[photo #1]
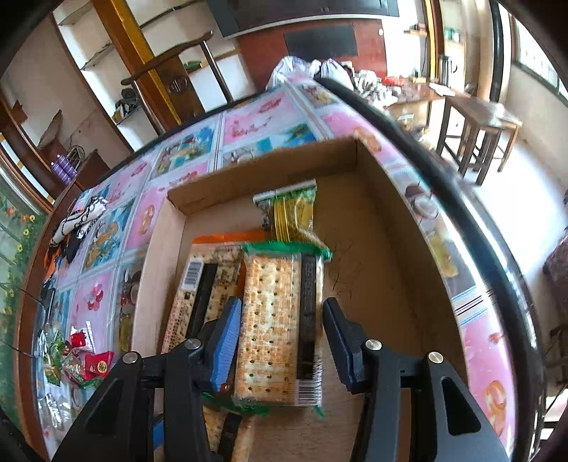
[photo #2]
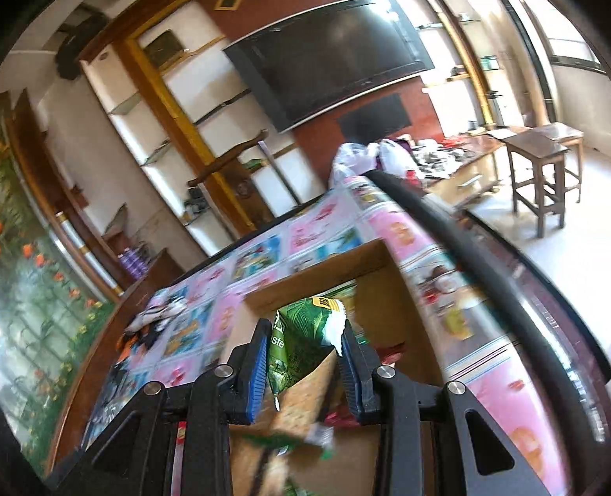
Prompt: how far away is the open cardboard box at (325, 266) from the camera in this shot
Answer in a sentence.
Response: From where the picture was taken, the open cardboard box at (325, 266) is about 280 mm away.

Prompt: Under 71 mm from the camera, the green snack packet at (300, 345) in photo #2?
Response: no

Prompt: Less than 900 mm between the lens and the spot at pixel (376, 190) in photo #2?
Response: yes

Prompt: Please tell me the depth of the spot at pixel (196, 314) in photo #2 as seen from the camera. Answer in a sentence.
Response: The image puts the spot at pixel (196, 314) in photo #2 at a depth of 448 mm.

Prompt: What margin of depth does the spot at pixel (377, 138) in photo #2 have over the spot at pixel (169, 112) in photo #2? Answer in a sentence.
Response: The depth offset of the spot at pixel (377, 138) in photo #2 relative to the spot at pixel (169, 112) in photo #2 is 303 mm.

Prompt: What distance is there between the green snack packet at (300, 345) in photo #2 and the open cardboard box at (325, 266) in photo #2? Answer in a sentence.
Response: The vector from the green snack packet at (300, 345) in photo #2 to the open cardboard box at (325, 266) in photo #2 has a length of 185 mm.

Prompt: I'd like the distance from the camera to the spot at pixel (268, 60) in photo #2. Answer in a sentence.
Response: The z-distance from the camera to the spot at pixel (268, 60) in photo #2 is 1087 mm.

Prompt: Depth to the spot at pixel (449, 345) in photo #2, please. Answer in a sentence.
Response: The spot at pixel (449, 345) in photo #2 sits 159 mm from the camera.

